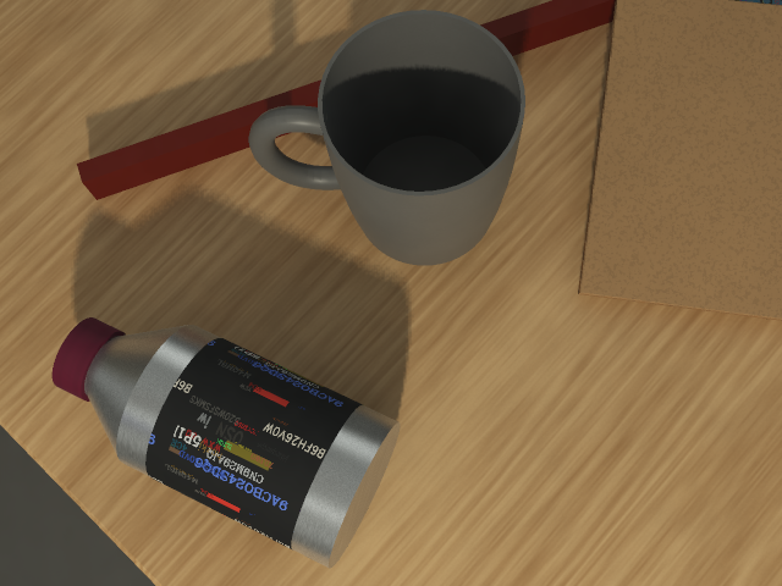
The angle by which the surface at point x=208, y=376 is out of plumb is 68°.
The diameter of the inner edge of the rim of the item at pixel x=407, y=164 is 7.0 cm.
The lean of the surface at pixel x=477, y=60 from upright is 1°.
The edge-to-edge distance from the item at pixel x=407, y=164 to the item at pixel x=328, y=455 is 6.3 cm.
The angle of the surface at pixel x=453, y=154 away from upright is 90°.
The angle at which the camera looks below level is 72°.
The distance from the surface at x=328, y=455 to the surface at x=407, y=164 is 14.9 cm.
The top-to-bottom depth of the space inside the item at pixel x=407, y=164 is 8.6 cm.
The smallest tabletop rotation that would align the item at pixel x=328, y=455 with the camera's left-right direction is 26°.
